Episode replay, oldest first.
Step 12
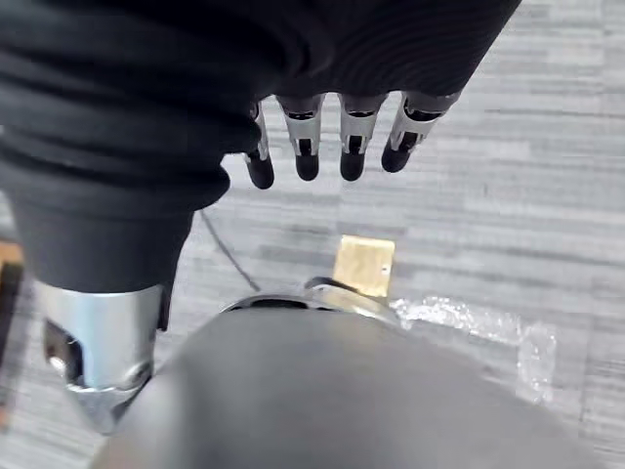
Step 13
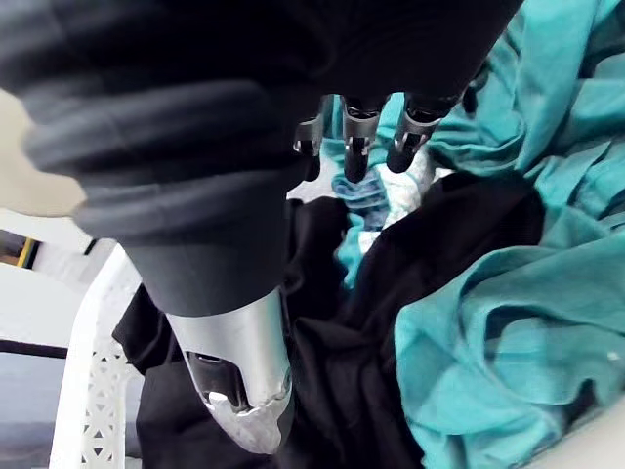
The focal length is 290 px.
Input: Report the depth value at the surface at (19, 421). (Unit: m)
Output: Somewhere near 0.282 meters.
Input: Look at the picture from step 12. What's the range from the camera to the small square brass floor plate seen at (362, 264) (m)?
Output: The camera is 0.620 meters from the small square brass floor plate seen at (362, 264).
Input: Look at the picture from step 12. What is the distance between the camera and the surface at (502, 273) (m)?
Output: 0.562 meters.
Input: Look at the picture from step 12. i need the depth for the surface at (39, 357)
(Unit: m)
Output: 0.775 meters from the camera.
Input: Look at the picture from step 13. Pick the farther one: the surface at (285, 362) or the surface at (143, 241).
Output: My answer is the surface at (285, 362).
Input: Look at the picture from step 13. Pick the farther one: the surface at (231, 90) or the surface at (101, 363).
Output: The surface at (101, 363) is the more distant one.
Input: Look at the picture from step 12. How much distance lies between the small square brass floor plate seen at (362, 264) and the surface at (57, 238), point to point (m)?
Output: My estimate is 0.579 meters.
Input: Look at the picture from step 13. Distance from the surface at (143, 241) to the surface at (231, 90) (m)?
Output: Best guess: 0.036 meters.
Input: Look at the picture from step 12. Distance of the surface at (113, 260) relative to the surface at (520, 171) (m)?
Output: Approximately 0.713 meters.
